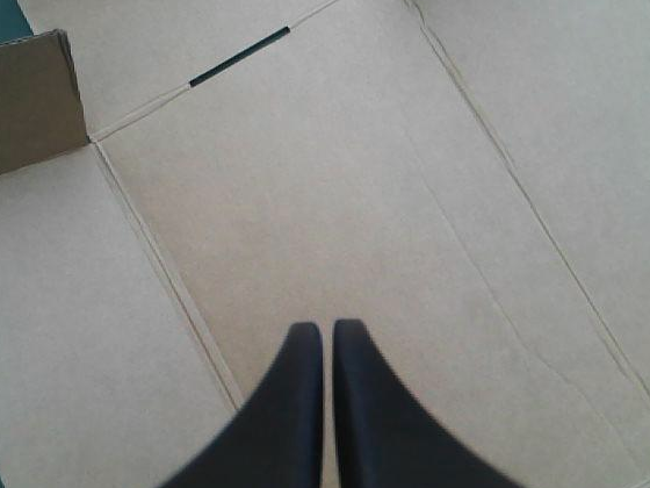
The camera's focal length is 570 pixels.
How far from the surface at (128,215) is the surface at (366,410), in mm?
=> 254
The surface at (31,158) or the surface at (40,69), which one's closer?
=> surface at (40,69)
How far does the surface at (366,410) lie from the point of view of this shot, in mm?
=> 84
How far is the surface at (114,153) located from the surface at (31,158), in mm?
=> 43
